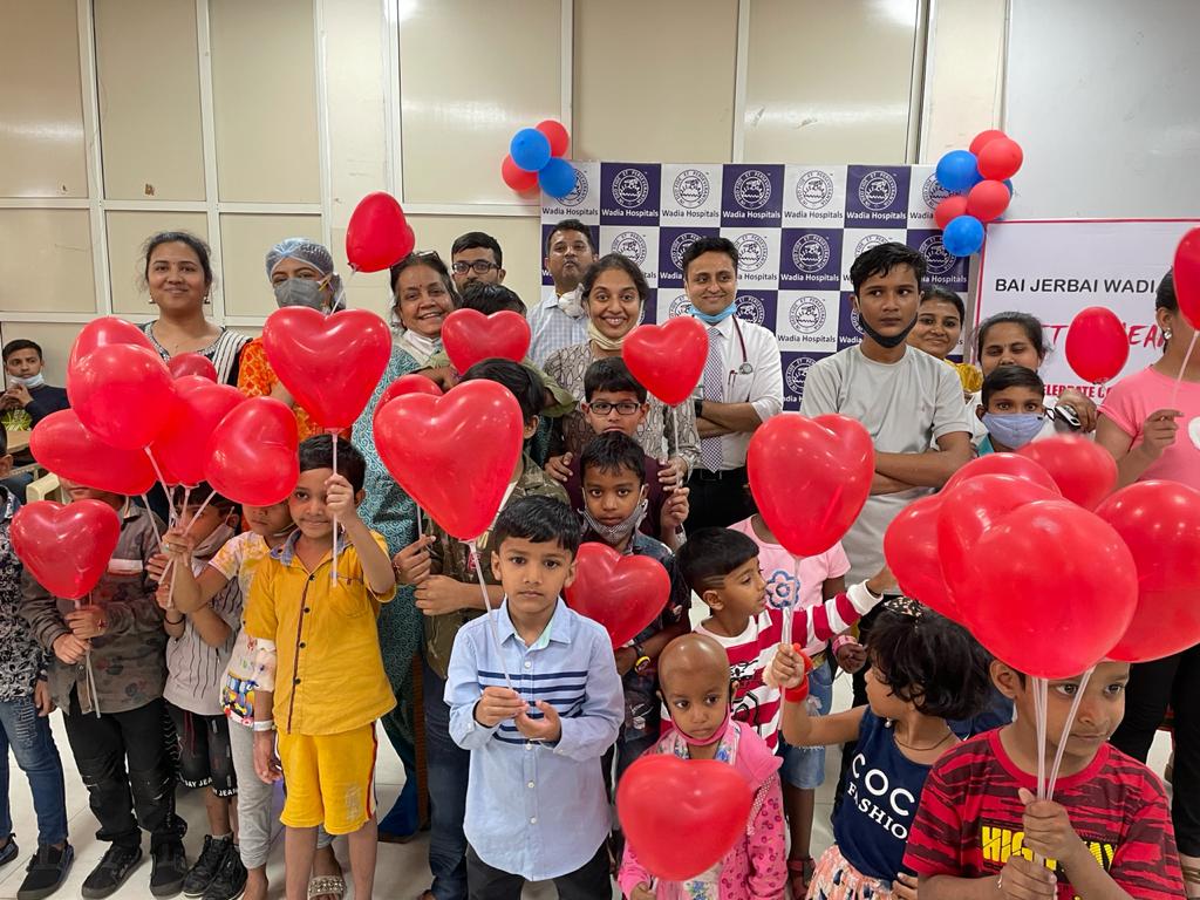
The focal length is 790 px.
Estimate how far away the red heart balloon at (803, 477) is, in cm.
126.3
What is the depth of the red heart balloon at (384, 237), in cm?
215.8
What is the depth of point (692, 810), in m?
1.108
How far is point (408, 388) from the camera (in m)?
1.682
